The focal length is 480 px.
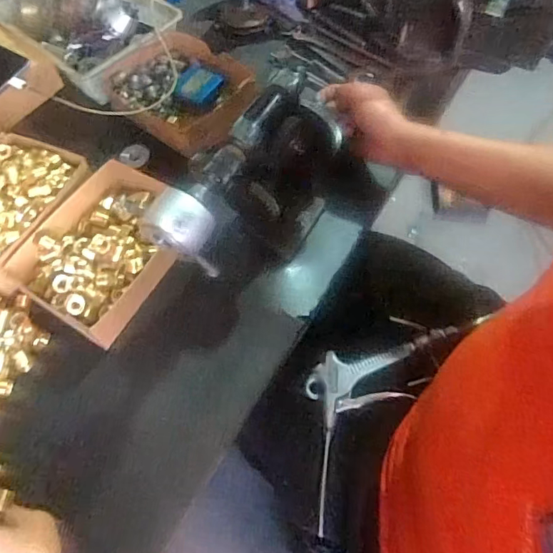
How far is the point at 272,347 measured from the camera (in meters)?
0.49

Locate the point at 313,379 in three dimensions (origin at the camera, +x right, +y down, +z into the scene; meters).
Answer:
(0.040, 0.111, 0.591)

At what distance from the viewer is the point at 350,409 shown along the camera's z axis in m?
0.57

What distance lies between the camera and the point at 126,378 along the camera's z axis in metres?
0.47

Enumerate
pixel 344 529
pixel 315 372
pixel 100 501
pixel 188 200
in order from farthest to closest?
1. pixel 315 372
2. pixel 344 529
3. pixel 100 501
4. pixel 188 200

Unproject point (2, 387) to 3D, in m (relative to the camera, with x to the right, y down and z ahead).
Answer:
(-0.249, 0.095, 0.452)

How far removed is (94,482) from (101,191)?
0.873ft

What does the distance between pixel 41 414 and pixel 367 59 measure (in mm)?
561

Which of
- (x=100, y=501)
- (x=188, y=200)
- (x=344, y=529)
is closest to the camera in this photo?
(x=188, y=200)

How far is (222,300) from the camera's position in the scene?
1.582ft

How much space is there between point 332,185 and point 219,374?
0.783ft

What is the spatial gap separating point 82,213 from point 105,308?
112mm

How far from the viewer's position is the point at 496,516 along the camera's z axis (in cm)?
28.4

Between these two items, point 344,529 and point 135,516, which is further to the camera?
point 344,529

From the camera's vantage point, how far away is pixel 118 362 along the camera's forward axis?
1.554 ft

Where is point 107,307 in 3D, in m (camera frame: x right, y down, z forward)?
(-0.158, 0.025, 0.454)

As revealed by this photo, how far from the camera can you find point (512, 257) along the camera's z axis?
1.18 meters

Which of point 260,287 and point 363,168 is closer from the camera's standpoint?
point 260,287

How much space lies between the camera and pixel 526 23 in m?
0.54

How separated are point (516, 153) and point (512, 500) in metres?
0.32

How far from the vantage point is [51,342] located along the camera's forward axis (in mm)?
470

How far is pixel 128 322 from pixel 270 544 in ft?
2.17

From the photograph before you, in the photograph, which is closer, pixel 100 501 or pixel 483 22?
pixel 100 501
